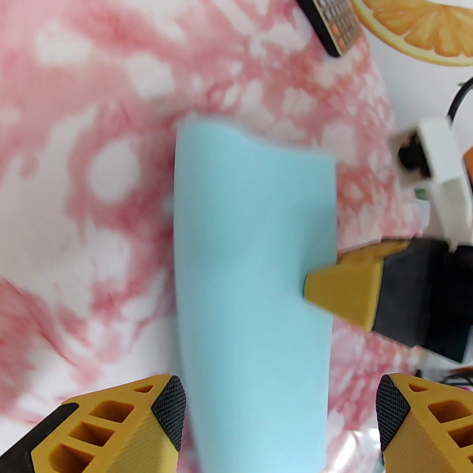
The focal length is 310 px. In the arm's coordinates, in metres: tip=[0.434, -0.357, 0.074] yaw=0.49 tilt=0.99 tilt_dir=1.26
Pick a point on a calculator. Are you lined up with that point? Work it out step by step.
Calculator: pixel (333, 18)
Going straight down, the gripper lands at: (156, 348)
Error right in the image ~ 0.155 m
Error up in the image ~ 0.320 m
Image right, in the arm's axes = (cos(yaw), sin(yaw)) = (cos(0.49), sin(0.49)) = (0.882, 0.471)
Image up, in the arm's axes = (-sin(yaw), cos(yaw)) = (-0.471, 0.882)
Move = error right * image right + error up * image up = 0.155 * (0.882, 0.471) + 0.320 * (-0.471, 0.882) = (-0.014, 0.355) m
Target = tip + move = (0.434, -0.357) + (-0.014, 0.355) = (0.420, -0.002) m
Length of the move = sqrt((-0.014)**2 + 0.355**2) = 0.355 m
Lined up (within 0.02 m)? 0.355 >= 0.02, so no
